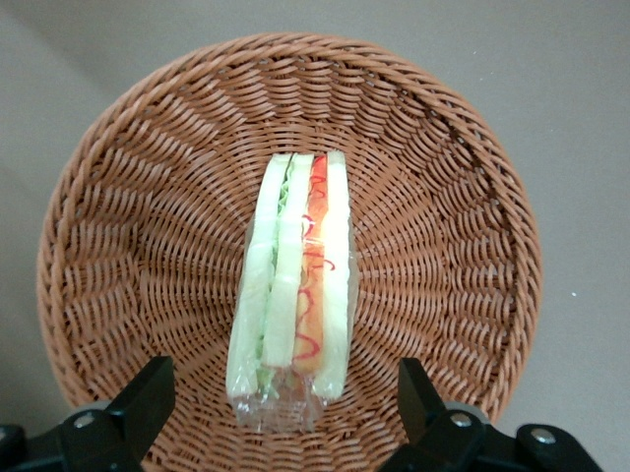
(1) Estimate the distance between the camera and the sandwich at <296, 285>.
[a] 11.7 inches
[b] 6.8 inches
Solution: b
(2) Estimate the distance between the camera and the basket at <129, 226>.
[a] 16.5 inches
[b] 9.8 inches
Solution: b
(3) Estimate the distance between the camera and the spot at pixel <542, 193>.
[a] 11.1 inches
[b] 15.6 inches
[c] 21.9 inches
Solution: a
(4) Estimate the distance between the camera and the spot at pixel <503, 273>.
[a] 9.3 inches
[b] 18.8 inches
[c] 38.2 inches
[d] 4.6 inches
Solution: a
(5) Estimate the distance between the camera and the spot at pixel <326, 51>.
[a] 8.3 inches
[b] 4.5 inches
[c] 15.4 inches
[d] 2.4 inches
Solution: a
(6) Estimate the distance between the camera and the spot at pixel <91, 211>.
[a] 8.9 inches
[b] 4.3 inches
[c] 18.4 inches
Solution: a
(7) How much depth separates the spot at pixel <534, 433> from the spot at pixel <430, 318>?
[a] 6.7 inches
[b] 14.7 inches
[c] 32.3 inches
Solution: a
